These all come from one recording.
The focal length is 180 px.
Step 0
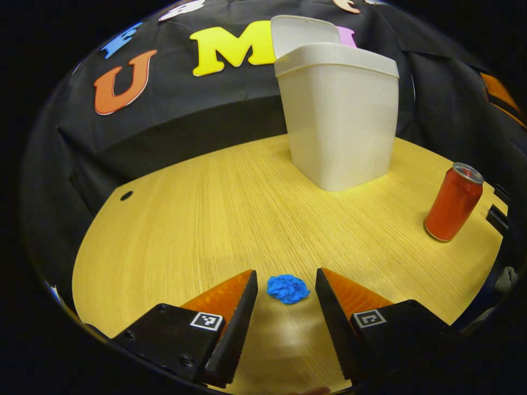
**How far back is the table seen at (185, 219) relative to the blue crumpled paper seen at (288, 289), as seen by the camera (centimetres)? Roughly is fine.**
~12 centimetres.

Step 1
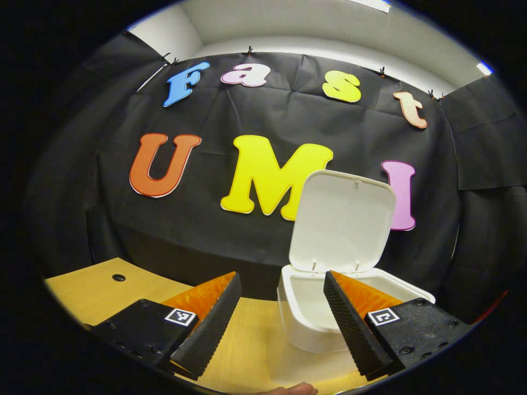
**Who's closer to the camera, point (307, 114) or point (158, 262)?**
Point (158, 262).

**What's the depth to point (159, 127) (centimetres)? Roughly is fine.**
~55 centimetres.

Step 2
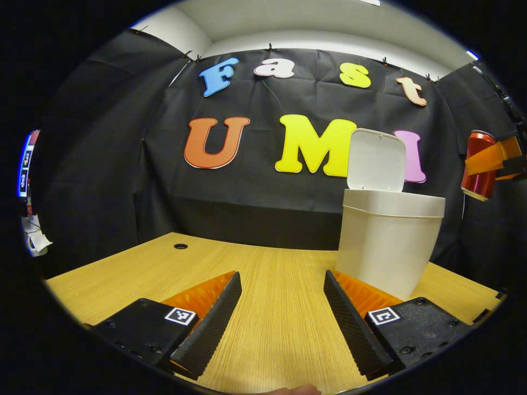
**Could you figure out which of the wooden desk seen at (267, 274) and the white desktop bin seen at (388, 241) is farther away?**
The wooden desk.

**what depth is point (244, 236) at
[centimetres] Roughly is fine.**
~66 centimetres.

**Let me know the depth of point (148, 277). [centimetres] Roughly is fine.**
~30 centimetres.

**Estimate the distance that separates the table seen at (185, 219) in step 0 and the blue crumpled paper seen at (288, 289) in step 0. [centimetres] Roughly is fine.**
~20 centimetres.

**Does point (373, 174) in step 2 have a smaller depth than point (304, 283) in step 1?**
No.

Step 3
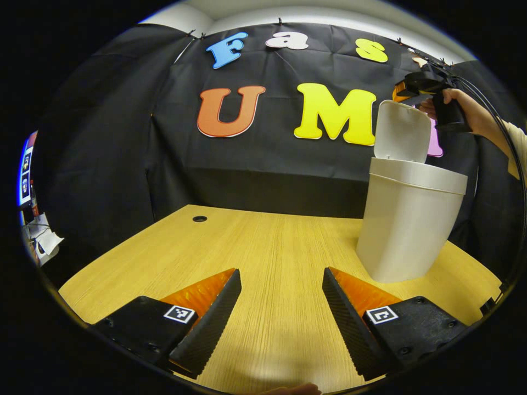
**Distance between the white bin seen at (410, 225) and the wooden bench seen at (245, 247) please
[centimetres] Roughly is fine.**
~36 centimetres.

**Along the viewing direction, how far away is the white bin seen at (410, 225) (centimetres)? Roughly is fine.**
~22 centimetres.

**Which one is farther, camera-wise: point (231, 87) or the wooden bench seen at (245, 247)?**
Point (231, 87).

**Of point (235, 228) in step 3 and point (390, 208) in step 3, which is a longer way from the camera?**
Point (235, 228) in step 3.

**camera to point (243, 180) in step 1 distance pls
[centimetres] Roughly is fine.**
~54 centimetres.

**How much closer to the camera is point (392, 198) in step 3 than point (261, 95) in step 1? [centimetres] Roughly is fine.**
33 centimetres.

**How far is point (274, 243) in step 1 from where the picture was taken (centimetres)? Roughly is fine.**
~51 centimetres.

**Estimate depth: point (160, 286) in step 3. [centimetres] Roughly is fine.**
~24 centimetres.

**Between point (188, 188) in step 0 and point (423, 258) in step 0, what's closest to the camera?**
Point (423, 258) in step 0.

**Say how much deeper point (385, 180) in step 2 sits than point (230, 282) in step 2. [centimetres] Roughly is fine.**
~25 centimetres.

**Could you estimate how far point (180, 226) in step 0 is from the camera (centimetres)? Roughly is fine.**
~25 centimetres.

